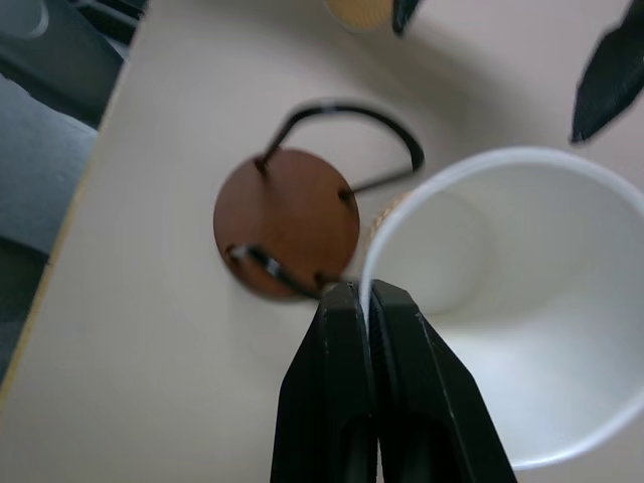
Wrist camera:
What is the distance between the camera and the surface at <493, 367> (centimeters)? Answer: 11.1 centimeters
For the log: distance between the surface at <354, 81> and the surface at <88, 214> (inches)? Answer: 8.2 inches
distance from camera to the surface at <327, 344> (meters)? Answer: 0.067 meters
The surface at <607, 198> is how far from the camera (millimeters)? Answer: 71 millimeters
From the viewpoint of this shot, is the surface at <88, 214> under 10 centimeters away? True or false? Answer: false
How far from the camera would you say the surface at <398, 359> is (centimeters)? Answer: 6.4 centimeters
